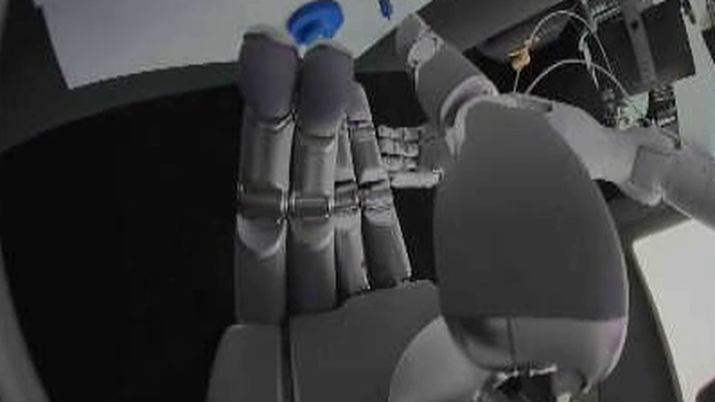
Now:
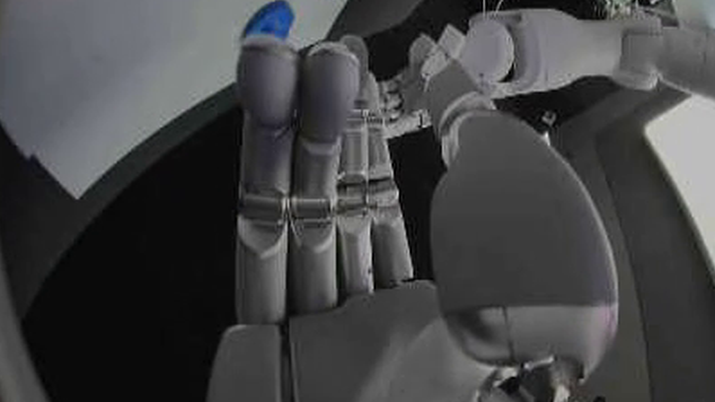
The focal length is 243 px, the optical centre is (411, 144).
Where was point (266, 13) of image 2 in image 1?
[319, 8]
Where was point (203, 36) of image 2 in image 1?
[256, 1]
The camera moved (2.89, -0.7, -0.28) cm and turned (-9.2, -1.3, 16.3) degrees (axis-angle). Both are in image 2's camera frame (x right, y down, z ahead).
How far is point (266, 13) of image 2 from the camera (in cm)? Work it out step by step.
In image 1: (319, 8)
Lens distortion: too large to triangulate
Depth by eye ~ 20.1 cm
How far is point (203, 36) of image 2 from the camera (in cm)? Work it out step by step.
In image 1: (256, 1)
Lens distortion: too large to triangulate
Depth by eye ~ 15.8 cm
